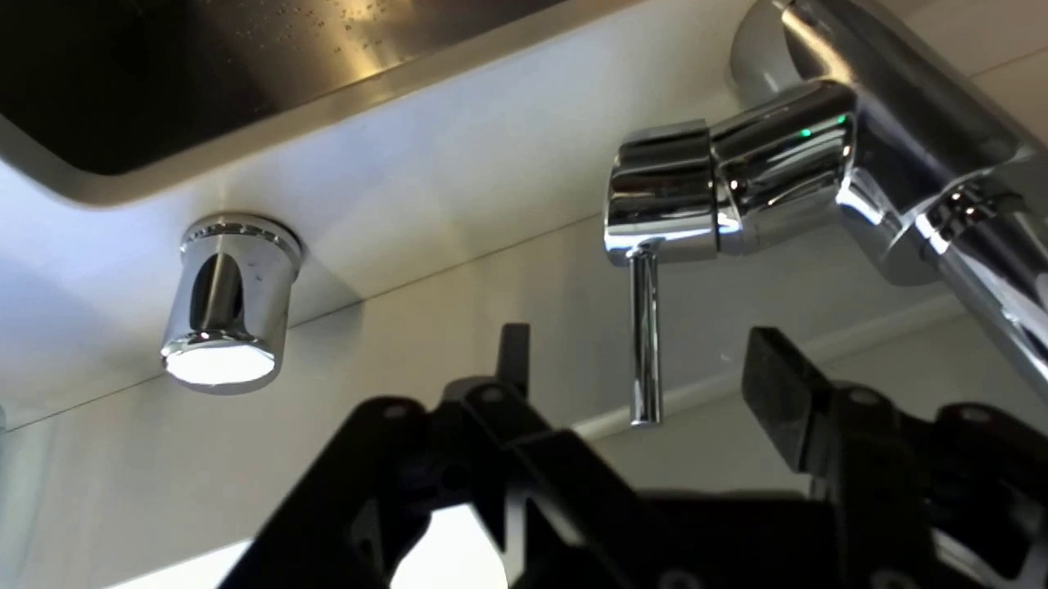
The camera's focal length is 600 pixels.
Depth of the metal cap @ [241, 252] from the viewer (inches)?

9.4 inches

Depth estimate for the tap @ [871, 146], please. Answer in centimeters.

18.2 centimeters

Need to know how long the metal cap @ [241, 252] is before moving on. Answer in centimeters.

7.2 centimeters

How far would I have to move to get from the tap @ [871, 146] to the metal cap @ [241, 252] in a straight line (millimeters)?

226 millimeters

